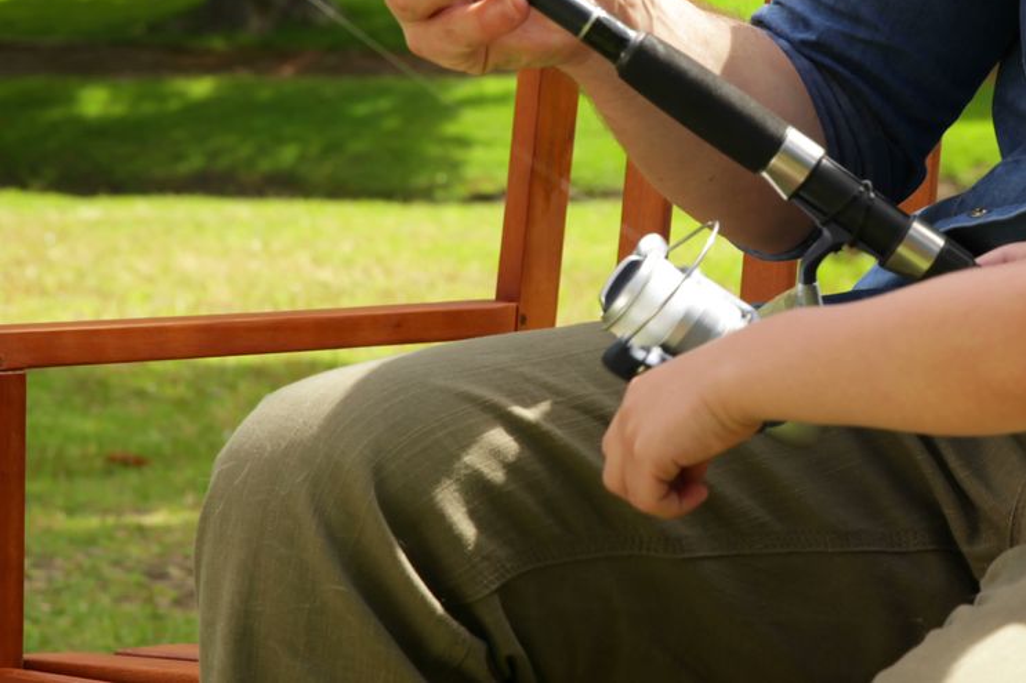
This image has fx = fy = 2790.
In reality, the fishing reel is 73 mm wide.
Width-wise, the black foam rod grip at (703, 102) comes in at 25 mm.
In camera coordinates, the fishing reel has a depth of 1132 mm.
